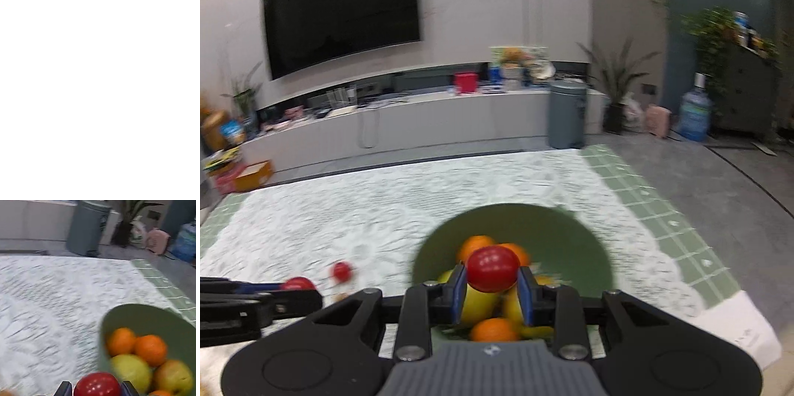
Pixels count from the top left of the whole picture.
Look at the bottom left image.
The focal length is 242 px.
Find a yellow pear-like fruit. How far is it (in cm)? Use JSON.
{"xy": [131, 372], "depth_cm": 28.5}
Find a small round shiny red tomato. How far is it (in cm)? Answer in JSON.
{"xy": [97, 394], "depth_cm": 13.8}
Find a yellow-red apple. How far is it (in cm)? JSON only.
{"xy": [173, 378], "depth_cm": 30.7}
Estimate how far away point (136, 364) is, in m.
0.294
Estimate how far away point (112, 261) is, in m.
0.679
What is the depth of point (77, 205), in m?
1.519
